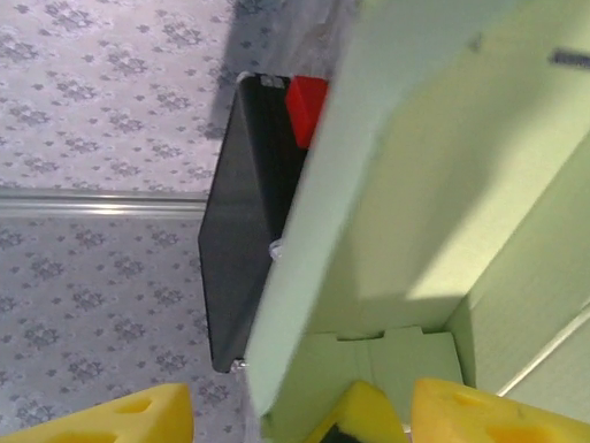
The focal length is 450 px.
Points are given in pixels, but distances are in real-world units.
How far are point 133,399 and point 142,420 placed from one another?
10mm

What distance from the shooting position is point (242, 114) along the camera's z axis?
41.2cm

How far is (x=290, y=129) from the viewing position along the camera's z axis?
1.294ft

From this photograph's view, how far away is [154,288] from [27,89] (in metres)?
0.368

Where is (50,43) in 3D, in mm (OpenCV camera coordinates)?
(-300, -218, 553)

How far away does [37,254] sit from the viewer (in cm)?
76.0

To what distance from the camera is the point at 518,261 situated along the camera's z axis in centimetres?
18.6

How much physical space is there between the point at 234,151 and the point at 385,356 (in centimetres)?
28.5

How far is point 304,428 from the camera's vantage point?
0.182 meters

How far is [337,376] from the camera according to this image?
0.195 meters

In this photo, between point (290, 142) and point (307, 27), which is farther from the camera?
point (307, 27)

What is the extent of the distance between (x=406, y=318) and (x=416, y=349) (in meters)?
0.017

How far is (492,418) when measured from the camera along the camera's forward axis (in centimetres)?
7.1

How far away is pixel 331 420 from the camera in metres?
0.174

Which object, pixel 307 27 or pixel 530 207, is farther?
pixel 307 27

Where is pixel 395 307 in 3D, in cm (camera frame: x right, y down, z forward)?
(4.6, 4.0, 20.4)

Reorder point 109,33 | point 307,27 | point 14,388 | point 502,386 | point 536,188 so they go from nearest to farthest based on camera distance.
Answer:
point 536,188 < point 502,386 < point 307,27 < point 109,33 < point 14,388

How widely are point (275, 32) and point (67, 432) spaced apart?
1.746ft

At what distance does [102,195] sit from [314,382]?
739 mm

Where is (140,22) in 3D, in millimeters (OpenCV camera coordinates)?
(-187, -241, 548)

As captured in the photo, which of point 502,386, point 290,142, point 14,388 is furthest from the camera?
point 14,388

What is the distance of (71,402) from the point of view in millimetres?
661

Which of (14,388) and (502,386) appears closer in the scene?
(502,386)
